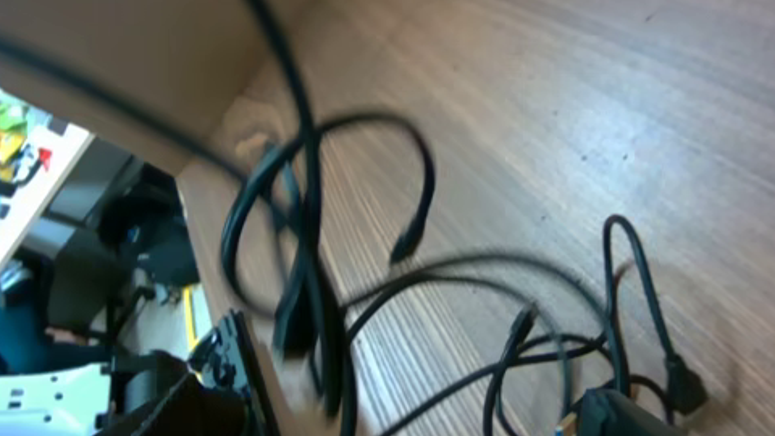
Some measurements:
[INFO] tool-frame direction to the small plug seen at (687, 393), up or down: down
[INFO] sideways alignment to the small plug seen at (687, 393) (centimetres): right: 18.0
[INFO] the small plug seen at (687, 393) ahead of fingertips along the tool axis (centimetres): 18.0
